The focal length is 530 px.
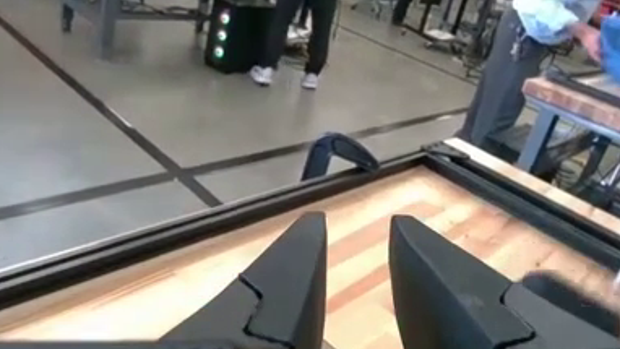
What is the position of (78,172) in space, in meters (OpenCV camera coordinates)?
(-0.970, -0.009, 2.219)

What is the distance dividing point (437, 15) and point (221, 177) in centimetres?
390.5

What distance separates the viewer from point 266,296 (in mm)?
69

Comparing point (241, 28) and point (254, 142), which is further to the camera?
point (241, 28)

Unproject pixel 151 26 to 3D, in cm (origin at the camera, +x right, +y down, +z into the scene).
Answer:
(-128.7, -120.6, 424.4)

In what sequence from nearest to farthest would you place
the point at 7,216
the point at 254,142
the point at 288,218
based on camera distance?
the point at 288,218 < the point at 7,216 < the point at 254,142

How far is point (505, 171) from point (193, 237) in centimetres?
54.0

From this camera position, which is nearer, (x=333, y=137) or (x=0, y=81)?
(x=333, y=137)

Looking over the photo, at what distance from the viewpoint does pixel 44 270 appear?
1.402 feet

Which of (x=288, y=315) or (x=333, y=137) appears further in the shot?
(x=333, y=137)

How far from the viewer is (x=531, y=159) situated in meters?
1.702

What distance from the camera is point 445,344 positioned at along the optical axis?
8.1 cm

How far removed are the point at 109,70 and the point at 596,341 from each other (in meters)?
3.523

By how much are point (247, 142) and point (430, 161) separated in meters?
2.058

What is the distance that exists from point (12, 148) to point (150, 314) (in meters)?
2.190

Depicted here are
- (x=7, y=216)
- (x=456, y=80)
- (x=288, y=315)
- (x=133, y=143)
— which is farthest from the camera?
(x=456, y=80)

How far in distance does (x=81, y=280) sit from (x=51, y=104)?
2.592 metres

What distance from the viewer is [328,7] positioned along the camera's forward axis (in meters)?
3.279

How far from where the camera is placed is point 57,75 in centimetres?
307.2

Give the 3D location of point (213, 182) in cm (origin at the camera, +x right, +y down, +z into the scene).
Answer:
(-43.0, 3.3, 236.3)

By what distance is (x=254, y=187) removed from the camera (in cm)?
241.0

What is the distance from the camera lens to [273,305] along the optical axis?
0.067 meters

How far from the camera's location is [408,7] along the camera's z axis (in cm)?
533.2
